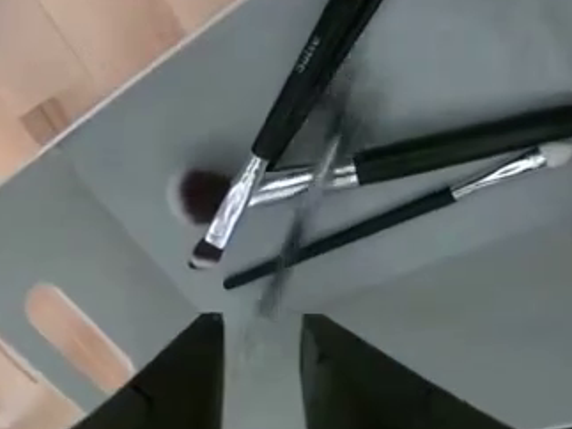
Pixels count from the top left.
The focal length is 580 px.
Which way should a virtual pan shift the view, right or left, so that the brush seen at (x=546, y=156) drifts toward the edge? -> left
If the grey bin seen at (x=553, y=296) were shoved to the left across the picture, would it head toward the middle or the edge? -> the middle
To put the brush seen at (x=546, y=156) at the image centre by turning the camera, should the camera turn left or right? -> right
